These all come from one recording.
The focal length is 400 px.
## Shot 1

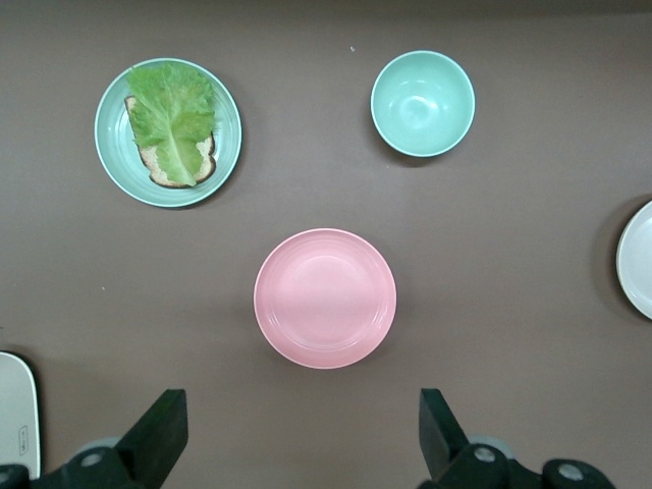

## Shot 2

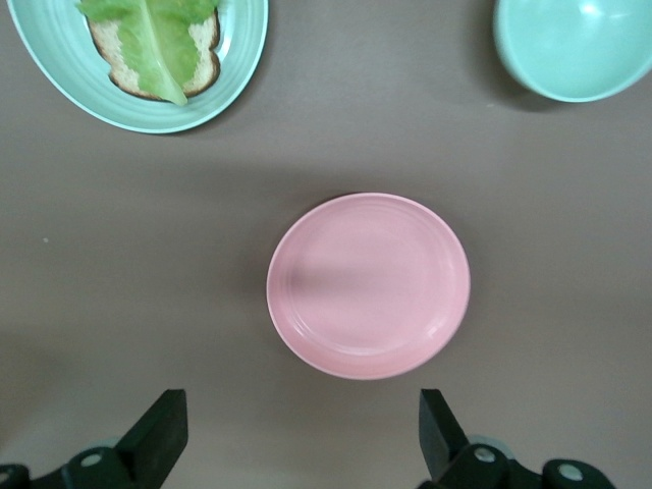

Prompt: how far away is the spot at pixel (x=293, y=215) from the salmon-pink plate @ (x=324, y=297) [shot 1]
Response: about 0.125 meters

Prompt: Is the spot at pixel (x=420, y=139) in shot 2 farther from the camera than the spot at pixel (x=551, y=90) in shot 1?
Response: no

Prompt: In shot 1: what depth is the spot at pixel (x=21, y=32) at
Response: about 0.544 meters

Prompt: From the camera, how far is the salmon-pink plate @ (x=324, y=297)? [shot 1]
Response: about 0.566 meters

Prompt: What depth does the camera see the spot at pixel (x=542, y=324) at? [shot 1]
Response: about 0.572 meters

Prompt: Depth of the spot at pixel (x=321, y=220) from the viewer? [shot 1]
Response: about 0.563 meters

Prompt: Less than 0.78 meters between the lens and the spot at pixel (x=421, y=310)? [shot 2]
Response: yes

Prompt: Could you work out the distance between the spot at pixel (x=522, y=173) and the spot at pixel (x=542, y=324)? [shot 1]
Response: about 0.222 meters

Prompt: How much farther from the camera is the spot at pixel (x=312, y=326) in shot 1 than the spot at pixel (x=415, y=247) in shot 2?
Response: 0.176 meters

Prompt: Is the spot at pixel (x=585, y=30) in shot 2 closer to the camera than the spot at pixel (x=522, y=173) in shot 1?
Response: yes

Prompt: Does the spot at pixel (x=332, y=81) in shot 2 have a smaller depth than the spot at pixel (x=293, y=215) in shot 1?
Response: yes

